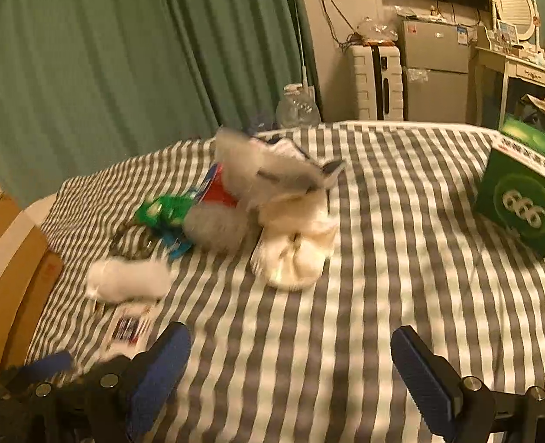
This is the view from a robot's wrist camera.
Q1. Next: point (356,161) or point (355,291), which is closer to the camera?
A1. point (355,291)

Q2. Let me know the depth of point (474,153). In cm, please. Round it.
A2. 23cm

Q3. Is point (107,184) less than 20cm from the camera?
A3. no

